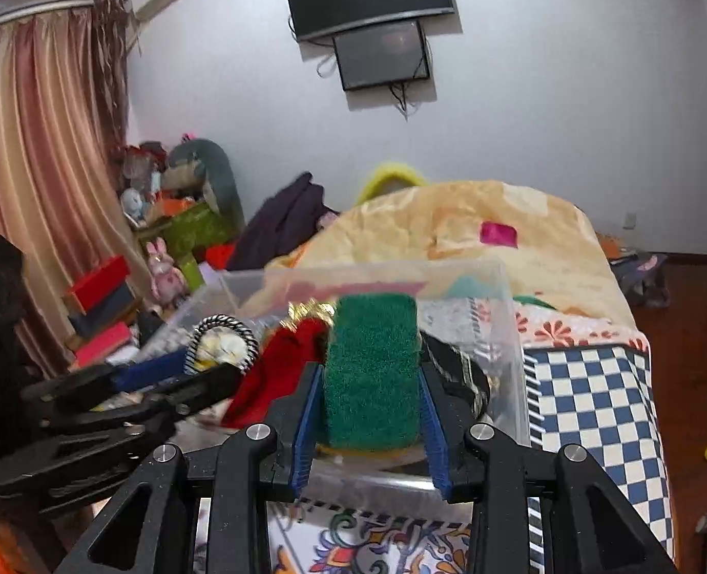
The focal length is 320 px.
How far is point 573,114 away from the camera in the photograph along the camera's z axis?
1.030 metres

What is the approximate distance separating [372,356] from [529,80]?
1525 millimetres

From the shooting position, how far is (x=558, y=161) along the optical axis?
3.869 ft

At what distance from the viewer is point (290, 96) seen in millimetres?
1366

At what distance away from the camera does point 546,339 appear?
0.266 m

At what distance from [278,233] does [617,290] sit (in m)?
0.830

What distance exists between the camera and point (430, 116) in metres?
1.268

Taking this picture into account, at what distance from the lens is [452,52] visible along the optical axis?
1065 mm

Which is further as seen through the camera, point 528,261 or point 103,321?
point 103,321

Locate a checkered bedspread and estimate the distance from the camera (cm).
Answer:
[595,407], 15.7 cm

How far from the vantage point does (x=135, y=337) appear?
0.791 meters

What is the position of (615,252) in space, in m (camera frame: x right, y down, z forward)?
(1.131, -0.160, 1.021)

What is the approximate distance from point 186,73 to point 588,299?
2133mm

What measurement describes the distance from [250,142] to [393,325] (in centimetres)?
175.2

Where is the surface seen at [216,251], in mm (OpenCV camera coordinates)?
(-526, -138, 1138)

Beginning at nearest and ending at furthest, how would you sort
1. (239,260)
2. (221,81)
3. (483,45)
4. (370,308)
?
(370,308)
(239,260)
(483,45)
(221,81)

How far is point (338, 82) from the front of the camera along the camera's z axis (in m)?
1.279

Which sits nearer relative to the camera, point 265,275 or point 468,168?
point 265,275
